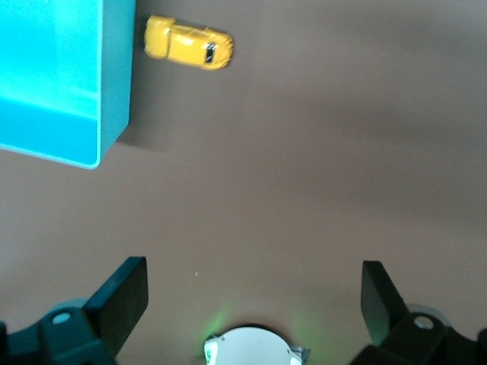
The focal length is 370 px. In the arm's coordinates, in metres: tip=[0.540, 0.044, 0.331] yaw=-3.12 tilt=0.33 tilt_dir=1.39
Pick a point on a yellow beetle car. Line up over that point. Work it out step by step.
Yellow beetle car: at (204, 48)
Spot straight below the gripper: (287, 85)
Error right in the image ≈ -0.097 m
Error up in the image ≈ 0.053 m
Image right, in the arm's axes = (cos(yaw), sin(yaw)) = (cos(-3.12), sin(-3.12)) = (-1.000, -0.022)
Image up, in the arm's axes = (-sin(yaw), cos(yaw)) = (0.022, -1.000)
Move = error right * image right + error up * image up = -0.097 * (-1.000, -0.022) + 0.053 * (0.022, -1.000) = (0.098, -0.051) m
Goal = tip + move = (0.540, 0.044) + (0.098, -0.051) = (0.638, -0.007) m
Length of the move = sqrt(0.098^2 + (-0.051)^2) = 0.110 m
Lined up before moving (within 0.02 m)? 0.110 >= 0.02, so no
